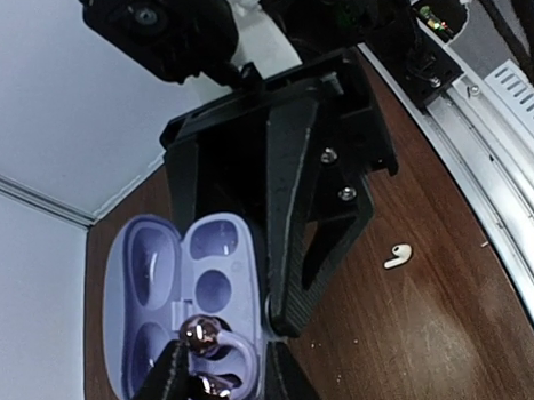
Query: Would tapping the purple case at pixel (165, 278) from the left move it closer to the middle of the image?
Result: yes
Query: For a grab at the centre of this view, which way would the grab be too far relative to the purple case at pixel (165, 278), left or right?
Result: right
